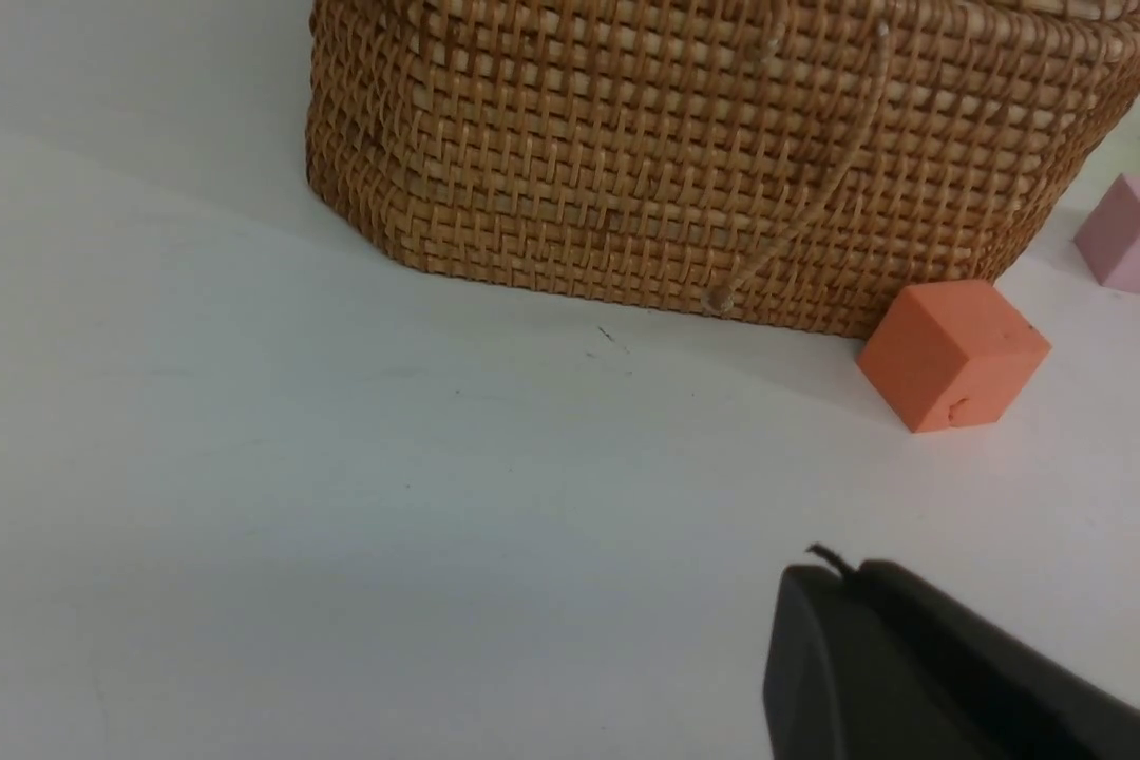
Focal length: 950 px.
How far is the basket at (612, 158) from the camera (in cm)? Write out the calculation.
True size: about 24.0 cm
Edge pixels: (305, 168), (1080, 168)
Size in pixels = 1080 - 305 = 775 px
Depth = focal length * true size / size in pixels = 950 * 24.0 / 775 = 29.4 cm
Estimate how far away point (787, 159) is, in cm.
27.1
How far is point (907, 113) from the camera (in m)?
0.26
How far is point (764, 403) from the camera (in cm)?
30.4
